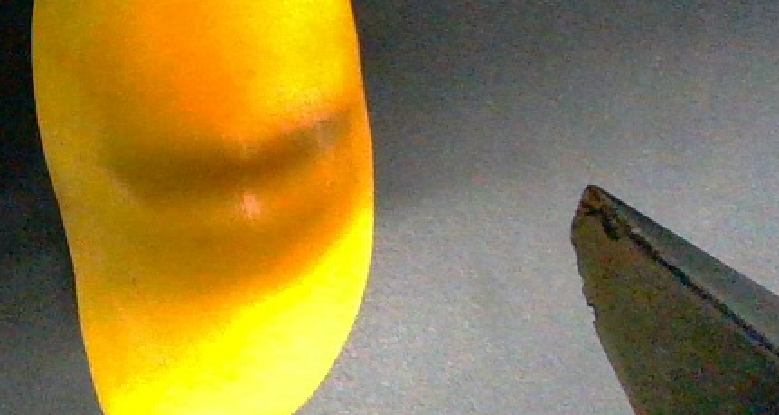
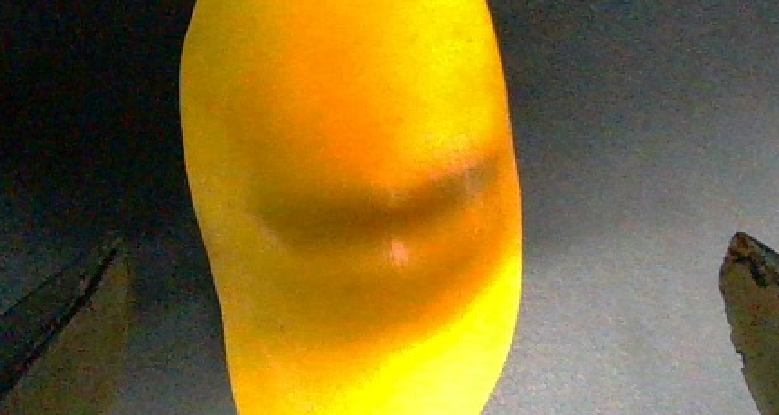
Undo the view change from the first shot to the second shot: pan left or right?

right

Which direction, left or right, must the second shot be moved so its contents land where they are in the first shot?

left

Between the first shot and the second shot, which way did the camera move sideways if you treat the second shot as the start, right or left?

right

